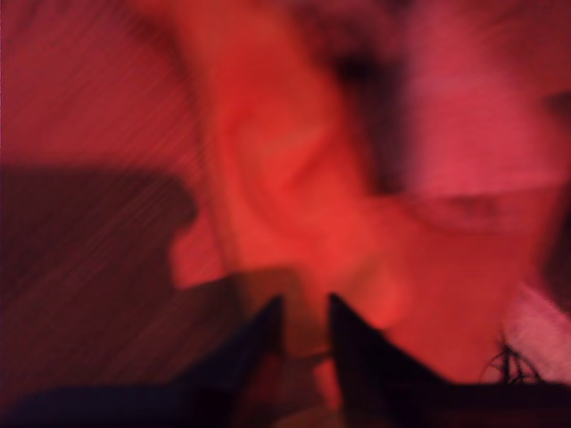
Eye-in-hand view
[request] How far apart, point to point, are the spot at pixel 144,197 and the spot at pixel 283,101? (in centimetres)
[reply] About 7.4 cm
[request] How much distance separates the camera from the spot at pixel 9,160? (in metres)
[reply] About 0.160 m
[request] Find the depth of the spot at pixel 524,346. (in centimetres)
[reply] About 21.5 cm
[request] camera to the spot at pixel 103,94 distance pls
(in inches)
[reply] About 7.2 in
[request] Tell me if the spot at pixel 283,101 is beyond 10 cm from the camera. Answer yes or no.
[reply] Yes
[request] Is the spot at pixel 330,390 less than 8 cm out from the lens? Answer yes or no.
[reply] No
